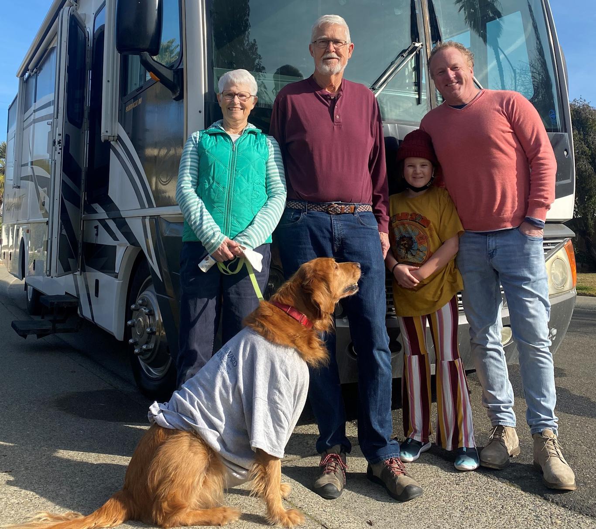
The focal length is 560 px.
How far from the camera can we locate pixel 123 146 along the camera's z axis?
14.3 feet

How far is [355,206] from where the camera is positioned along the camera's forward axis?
298 centimetres

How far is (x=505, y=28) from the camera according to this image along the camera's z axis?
4168 mm

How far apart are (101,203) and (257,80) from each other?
2.20m

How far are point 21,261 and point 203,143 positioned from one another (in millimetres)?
6166

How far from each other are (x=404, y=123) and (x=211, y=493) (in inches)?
99.1

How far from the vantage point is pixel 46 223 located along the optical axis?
20.0 feet

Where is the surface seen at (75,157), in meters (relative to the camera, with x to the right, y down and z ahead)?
(-2.12, -1.02, 5.31)

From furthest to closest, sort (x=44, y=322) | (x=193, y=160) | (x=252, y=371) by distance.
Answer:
(x=44, y=322)
(x=193, y=160)
(x=252, y=371)

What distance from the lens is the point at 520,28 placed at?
4.20 meters

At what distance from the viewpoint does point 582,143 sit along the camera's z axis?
21.3 meters

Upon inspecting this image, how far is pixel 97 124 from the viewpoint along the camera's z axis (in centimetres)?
518

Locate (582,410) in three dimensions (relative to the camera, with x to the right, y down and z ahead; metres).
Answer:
(2.12, 1.09, 4.14)

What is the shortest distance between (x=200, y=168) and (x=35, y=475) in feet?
6.21

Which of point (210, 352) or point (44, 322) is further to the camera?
point (44, 322)

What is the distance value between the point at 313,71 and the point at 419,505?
2.56 meters

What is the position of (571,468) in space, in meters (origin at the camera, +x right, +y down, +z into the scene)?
(1.54, 1.15, 3.13)

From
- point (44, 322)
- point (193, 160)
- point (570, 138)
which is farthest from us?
point (44, 322)

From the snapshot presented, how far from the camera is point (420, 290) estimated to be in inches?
126

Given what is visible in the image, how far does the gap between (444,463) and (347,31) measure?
249 cm

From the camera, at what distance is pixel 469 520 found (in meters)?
2.59

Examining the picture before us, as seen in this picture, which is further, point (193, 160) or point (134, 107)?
point (134, 107)
